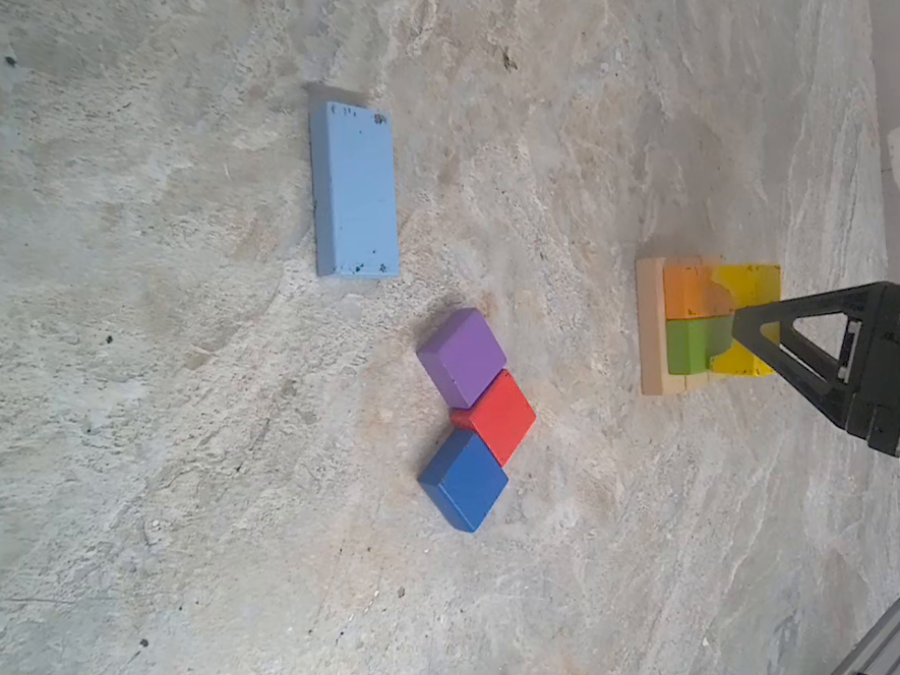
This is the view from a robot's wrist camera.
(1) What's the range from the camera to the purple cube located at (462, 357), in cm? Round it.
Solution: 29 cm.
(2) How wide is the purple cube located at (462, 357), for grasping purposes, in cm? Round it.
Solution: 3 cm.
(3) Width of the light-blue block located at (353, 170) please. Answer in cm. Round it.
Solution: 3 cm.
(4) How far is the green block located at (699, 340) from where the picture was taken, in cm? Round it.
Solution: 39 cm.
